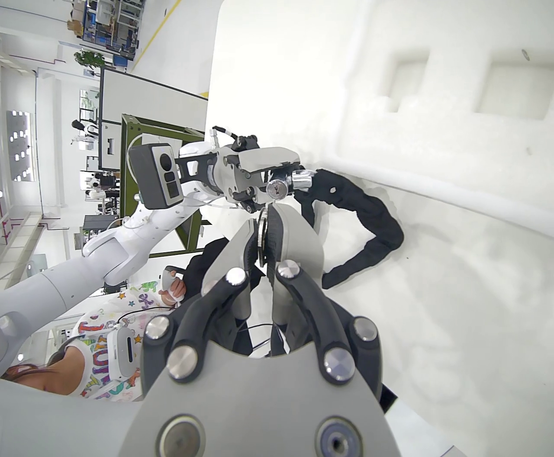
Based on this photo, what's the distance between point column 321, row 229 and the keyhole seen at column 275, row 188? about 5.9 in
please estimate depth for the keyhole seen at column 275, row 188 about 7.9 in
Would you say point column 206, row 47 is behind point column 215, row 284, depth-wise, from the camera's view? yes
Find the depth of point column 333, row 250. about 12.2 in
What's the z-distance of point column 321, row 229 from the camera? about 12.7 in
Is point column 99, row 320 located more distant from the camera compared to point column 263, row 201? yes
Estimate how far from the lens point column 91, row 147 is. about 195.0 in
